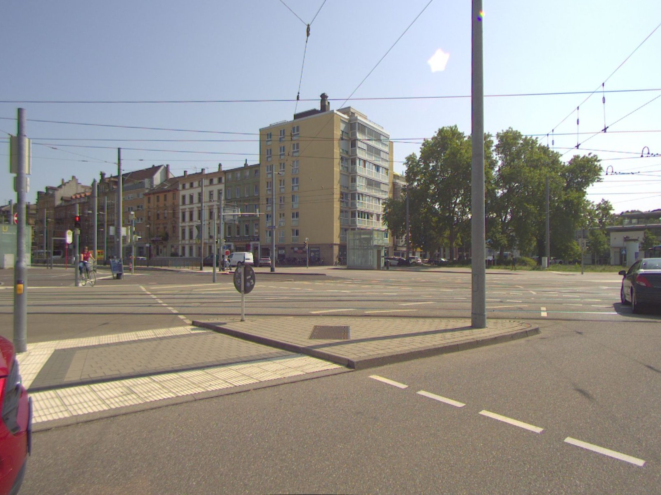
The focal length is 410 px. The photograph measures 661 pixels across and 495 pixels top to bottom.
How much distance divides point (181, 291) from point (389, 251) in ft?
214

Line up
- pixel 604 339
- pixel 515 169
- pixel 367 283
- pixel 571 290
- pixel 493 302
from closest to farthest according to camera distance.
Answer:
pixel 604 339 < pixel 493 302 < pixel 571 290 < pixel 367 283 < pixel 515 169

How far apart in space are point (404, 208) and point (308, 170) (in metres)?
16.7

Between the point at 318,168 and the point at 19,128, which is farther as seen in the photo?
the point at 318,168

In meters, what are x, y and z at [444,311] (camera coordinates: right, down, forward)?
(2.75, 1.49, 9.97)

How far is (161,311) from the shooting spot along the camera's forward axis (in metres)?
9.62

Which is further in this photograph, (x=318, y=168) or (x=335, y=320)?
(x=318, y=168)

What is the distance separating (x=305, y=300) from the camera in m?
12.1

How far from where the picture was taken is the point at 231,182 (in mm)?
74177

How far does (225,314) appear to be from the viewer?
30.7 ft

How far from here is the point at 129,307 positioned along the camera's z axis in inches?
400

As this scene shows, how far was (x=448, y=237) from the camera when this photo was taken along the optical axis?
62.3 m

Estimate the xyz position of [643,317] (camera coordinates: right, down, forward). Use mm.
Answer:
(7026, 1512, 9460)

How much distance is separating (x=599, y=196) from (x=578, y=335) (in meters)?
69.2

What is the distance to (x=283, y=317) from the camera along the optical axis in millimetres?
8355

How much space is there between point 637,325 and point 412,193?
5393 centimetres

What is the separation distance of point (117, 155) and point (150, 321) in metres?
19.7

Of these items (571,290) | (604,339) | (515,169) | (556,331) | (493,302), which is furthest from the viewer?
(515,169)

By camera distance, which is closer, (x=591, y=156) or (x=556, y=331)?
(x=556, y=331)

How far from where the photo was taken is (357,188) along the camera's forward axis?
65266mm

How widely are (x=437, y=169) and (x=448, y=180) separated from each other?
2257mm

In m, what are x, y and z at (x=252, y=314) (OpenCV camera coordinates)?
(-1.64, 1.34, 8.45)

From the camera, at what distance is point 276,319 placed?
317 inches
